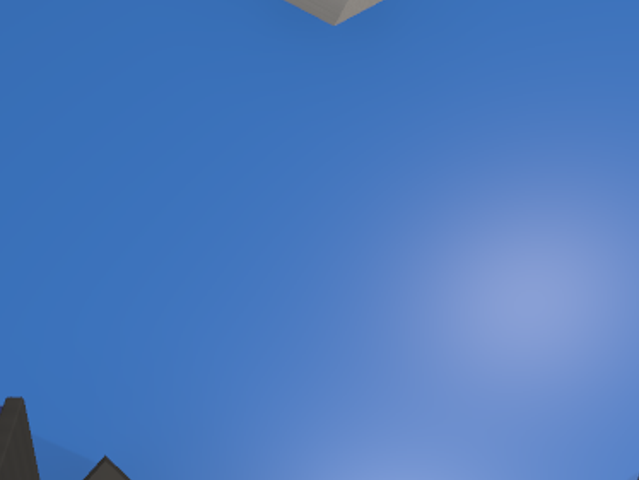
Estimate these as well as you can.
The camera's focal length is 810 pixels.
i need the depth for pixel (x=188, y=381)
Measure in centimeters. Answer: 20.1 cm from the camera.
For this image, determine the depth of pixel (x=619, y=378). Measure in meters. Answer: It's roughly 0.236 m from the lens.
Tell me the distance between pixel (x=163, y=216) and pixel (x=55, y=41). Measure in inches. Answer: Just about 2.3 in.
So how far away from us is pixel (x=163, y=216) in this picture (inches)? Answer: Around 8.4 in.
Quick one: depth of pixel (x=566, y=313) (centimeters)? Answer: Somewhere near 23.8 cm.
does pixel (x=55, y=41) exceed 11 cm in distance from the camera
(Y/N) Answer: Y
